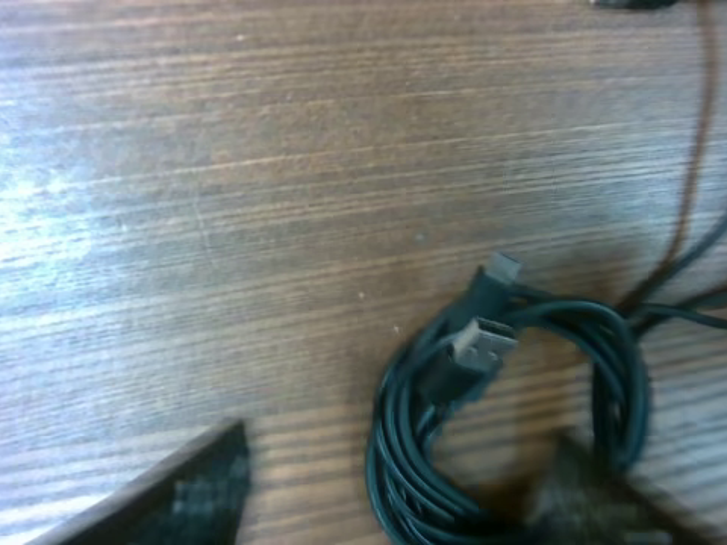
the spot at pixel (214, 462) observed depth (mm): 75
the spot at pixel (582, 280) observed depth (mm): 160
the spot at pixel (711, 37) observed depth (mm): 160
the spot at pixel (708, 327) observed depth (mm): 167
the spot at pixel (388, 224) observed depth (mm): 151
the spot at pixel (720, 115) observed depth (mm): 162
